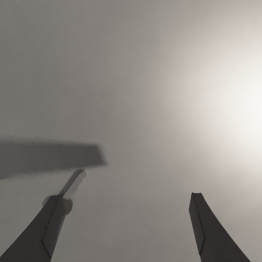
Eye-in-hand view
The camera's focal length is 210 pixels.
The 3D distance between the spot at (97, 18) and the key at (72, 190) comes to 13.1 cm.
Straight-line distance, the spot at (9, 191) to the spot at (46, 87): 9.2 cm.
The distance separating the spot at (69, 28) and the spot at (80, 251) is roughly 19.6 cm.
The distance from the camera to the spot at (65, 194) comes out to 17.4 cm.
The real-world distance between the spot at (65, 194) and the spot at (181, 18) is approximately 16.1 cm.
